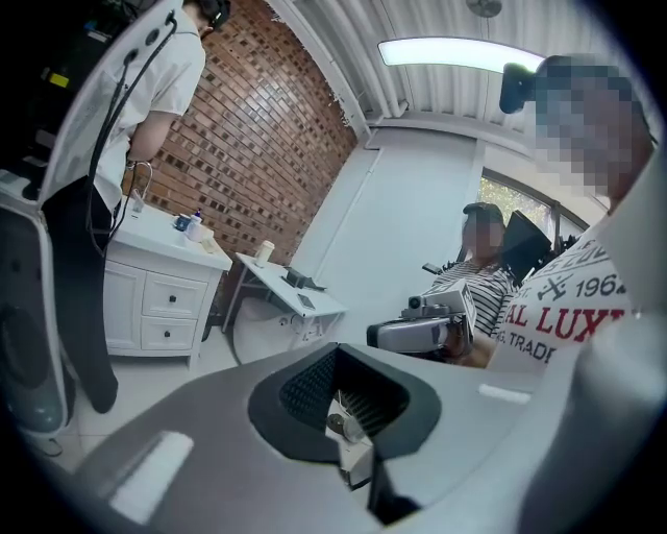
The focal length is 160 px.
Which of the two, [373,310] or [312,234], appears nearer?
[373,310]

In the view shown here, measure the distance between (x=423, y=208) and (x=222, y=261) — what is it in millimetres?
1562

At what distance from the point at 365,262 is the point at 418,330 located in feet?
4.143

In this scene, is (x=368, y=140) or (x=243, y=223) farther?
(x=368, y=140)

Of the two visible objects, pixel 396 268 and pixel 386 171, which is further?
pixel 386 171

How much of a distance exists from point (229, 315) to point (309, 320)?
2.855ft

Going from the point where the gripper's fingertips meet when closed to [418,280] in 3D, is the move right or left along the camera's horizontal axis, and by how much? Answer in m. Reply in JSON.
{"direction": "right", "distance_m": 0.663}

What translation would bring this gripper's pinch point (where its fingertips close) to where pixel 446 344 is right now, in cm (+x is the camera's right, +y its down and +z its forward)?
(13.5, 4.9, 5.2)

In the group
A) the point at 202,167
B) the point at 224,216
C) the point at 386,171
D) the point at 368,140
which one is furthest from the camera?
the point at 368,140

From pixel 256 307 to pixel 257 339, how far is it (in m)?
0.313

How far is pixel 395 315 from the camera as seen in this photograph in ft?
3.812

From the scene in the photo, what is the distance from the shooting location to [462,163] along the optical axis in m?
1.169

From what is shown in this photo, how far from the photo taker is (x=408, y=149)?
1.488 m

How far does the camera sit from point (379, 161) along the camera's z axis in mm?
1614

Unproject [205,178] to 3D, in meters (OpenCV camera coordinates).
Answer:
(-0.879, -0.585, 0.822)

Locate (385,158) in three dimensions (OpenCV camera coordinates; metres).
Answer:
(0.601, -1.246, 1.593)

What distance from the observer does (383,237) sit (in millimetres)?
1376

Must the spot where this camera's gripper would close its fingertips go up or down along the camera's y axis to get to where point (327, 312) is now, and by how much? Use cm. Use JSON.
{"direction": "down", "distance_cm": 23.9}

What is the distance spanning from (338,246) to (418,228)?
765mm

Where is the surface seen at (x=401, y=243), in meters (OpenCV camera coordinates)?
(0.586, -0.177, 1.288)

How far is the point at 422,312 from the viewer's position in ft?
0.680

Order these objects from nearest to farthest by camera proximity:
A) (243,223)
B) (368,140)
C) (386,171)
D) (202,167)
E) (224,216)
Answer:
(202,167)
(224,216)
(243,223)
(386,171)
(368,140)

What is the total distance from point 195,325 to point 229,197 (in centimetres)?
91.5

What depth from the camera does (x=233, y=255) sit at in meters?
1.220

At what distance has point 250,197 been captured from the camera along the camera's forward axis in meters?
1.150

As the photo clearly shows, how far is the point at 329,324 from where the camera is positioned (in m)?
1.186

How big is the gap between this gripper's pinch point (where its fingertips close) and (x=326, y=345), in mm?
17
